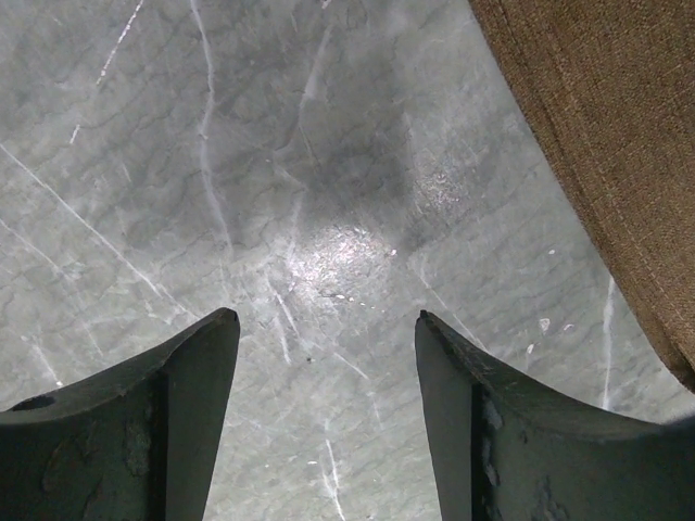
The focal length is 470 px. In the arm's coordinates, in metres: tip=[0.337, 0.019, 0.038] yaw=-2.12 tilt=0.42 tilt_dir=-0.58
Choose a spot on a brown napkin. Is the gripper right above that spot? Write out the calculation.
Brown napkin: at (657, 84)
Spot straight below the gripper: (327, 274)
Gap right in the image ≈ 0.102 m
Gap up in the image ≈ 0.068 m
Image right, in the arm's axes = (cos(yaw), sin(yaw)) = (cos(-2.12), sin(-2.12)) = (-0.522, -0.853)
Image up, in the arm's axes = (-sin(yaw), cos(yaw)) = (0.853, -0.522)
Move = gap right × image right + gap up × image up = 0.102 × (-0.522, -0.853) + 0.068 × (0.853, -0.522) = (0.005, -0.123) m
New position = tip + move = (0.337, 0.019) + (0.005, -0.123) = (0.342, -0.104) m
Distance to move = √(0.005² + (-0.123)²) = 0.123 m
Lined up (within 0.02 m)? 0.123 ≥ 0.02, so no
